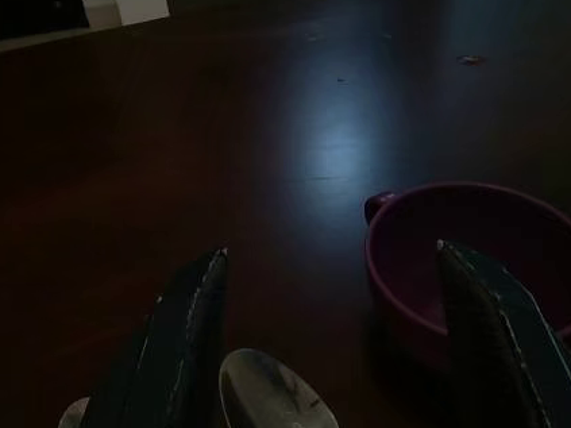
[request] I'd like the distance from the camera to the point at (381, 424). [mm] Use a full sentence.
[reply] The estimated depth of the point at (381, 424) from the camera is 240 millimeters.
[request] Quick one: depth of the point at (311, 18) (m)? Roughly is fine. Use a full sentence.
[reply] The point at (311, 18) has a depth from the camera of 0.58 meters.
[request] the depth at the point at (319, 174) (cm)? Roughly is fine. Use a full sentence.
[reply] The z-distance from the camera to the point at (319, 174) is 38 centimeters.
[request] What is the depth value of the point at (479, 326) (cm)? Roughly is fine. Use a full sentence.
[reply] The camera sees the point at (479, 326) at a depth of 8 centimeters.
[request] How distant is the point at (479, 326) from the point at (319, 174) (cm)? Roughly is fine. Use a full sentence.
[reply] The distance separating the point at (319, 174) and the point at (479, 326) is roughly 30 centimeters.
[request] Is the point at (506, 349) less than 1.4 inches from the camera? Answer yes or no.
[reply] no
